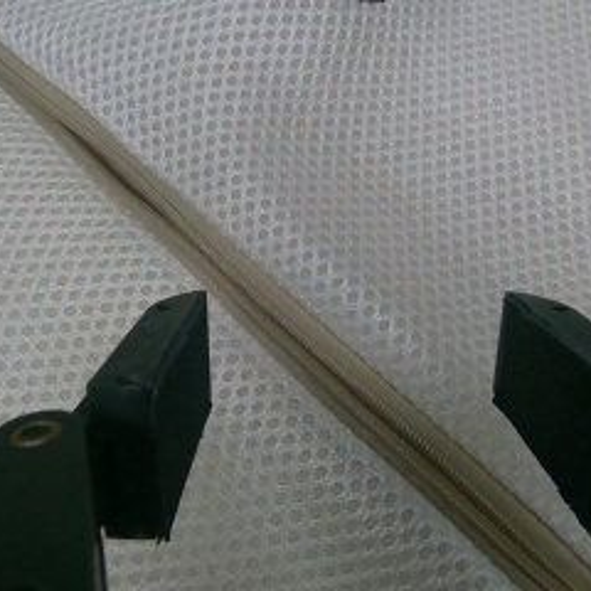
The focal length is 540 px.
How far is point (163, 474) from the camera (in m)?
0.07
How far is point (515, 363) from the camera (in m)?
0.10
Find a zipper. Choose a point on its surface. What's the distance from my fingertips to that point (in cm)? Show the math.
Where the fingertips would meet: pixel (348, 336), depth ~ 11.2 cm
Zipper: pixel (304, 358), depth ~ 14.0 cm
Forward = object depth - fingertip depth = 14.0 - 11.2 = 2.8 cm
Right of the fingertips ~ -0.9 cm
Down from the fingertips ~ 0.8 cm
Distance = sqrt(forward**2 + right**2 + down**2) = sqrt(2.8**2 + (-0.9)**2 + 0.8**2) = 3.0 cm
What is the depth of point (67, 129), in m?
0.16
